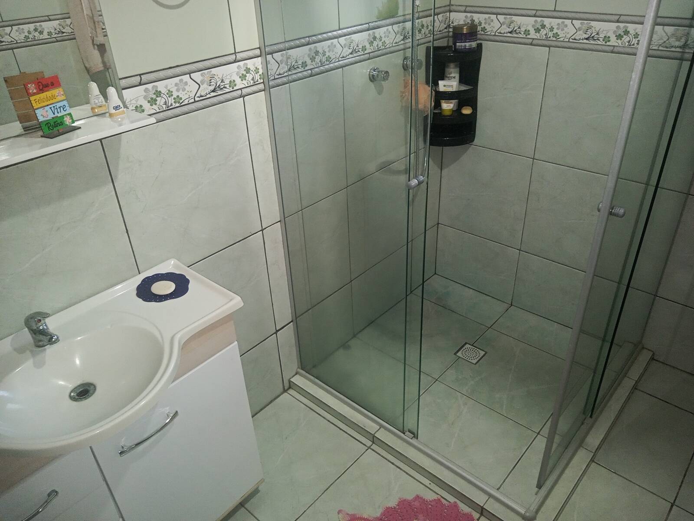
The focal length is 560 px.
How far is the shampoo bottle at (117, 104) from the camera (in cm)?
132.4
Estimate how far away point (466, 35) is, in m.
2.233
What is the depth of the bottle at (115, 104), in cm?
132.4
